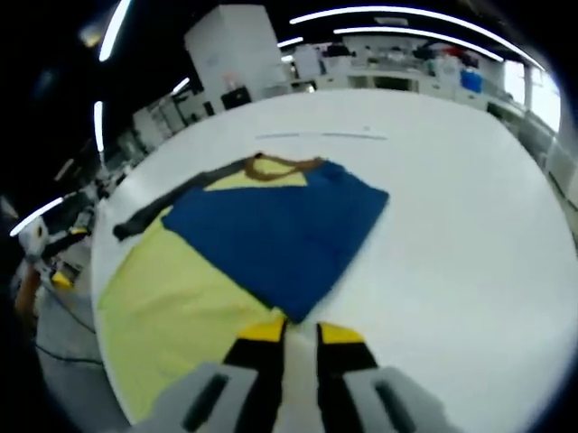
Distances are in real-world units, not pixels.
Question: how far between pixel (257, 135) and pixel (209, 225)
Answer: 31.5 centimetres

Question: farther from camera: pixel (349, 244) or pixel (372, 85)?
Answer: Pixel (372, 85)

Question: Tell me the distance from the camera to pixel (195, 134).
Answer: 80.9 centimetres

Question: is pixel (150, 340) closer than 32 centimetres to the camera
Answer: Yes

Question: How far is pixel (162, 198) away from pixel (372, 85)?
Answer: 312.6 centimetres

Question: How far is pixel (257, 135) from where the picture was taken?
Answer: 42.5 centimetres

